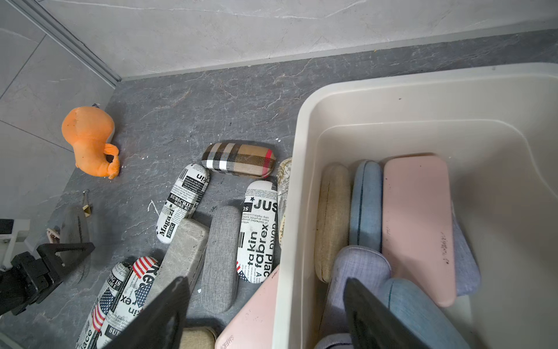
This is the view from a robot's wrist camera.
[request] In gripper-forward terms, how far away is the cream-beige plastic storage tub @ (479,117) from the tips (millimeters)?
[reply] 137 millimeters
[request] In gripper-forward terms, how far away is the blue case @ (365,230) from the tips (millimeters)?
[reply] 133 millimeters
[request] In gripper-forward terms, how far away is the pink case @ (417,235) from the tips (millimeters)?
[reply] 117 millimeters
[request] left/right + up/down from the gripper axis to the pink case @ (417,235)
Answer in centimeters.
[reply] 17.6 centimeters to the right, then 7.7 centimeters down
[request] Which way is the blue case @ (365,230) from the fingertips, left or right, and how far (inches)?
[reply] 4.8 inches to the right
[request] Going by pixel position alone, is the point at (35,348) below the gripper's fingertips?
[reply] yep
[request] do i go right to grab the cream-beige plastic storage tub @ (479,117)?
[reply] yep
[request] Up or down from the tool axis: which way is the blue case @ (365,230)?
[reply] down
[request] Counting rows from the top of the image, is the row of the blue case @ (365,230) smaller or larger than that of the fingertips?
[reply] smaller
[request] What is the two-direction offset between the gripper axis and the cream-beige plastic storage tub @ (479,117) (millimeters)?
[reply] 208 millimeters to the right, then 49 millimeters up
